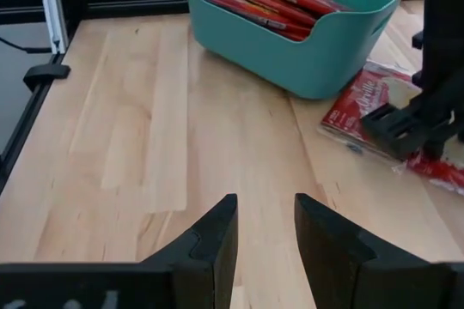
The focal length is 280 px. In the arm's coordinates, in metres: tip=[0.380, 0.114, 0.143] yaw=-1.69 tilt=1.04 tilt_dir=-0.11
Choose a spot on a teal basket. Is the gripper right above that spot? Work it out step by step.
Teal basket: pixel (312, 65)
Spot straight below the gripper: (258, 296)
Offset right in the image ≈ 0.066 m
Offset up in the image ≈ 0.222 m
Image right, in the arm's axes = (cos(yaw), sin(yaw)) = (cos(-1.69), sin(-1.69)) = (-0.119, -0.993)
Image up, in the arm's axes = (-sin(yaw), cos(yaw)) = (0.993, -0.119)
Move = offset right · image right + offset up · image up = 0.066 · (-0.119, -0.993) + 0.222 · (0.993, -0.119) = (0.213, -0.092) m
Target = tip + move = (0.380, 0.114) + (0.213, -0.092) = (0.593, 0.022) m
Distance to move = √(0.213² + (-0.092)²) = 0.232 m
Lined up (within 0.02 m)? 0.232 ≥ 0.02, so no
